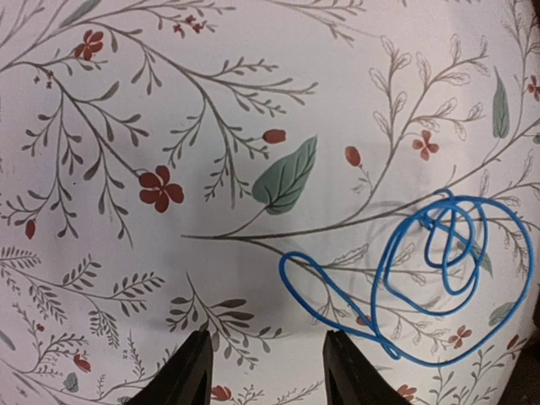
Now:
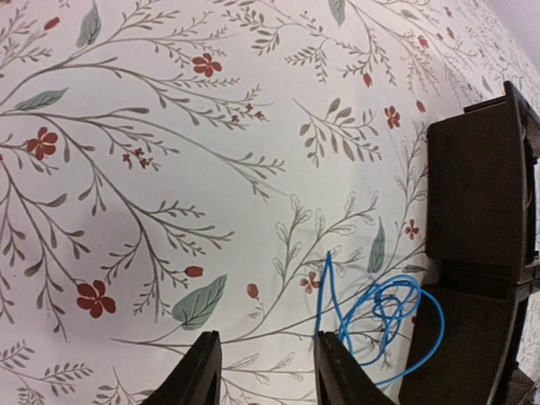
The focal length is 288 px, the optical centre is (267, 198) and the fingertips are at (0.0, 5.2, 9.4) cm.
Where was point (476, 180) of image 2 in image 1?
out of view
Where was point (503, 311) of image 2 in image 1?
out of view
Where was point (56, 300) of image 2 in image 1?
[117, 200]
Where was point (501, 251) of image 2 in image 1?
out of view
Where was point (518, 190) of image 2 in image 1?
out of view
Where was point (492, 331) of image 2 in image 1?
out of view
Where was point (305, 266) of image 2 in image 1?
[415, 122]
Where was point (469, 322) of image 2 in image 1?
out of view
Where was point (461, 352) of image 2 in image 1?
out of view
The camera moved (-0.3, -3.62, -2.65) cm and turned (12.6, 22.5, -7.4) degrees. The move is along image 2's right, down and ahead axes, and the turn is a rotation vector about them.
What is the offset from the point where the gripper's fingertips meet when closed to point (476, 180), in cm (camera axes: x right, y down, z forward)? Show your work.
Match in image 1: out of view, so can't triangulate
Depth by eye ≈ 15.1 cm
Right of the camera ≈ 13.4 cm
Down from the camera ≈ -1.1 cm
From the fingertips = (right, down, depth) − fingertips = (13.4, -1.1, 15.1) − (0.0, 5.2, 9.4) = (13.4, -6.3, 5.7) cm
Between the fingers? no
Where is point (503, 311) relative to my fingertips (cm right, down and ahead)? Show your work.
Match in image 1: out of view, so can't triangulate
Depth by eye ≈ 11.8 cm
Right of the camera ≈ 13.6 cm
Down from the camera ≈ 6.5 cm
From the fingertips = (right, down, depth) − fingertips = (13.6, 6.5, 11.8) − (0.0, 5.2, 9.4) = (13.6, 1.3, 2.4) cm
Between the fingers? no
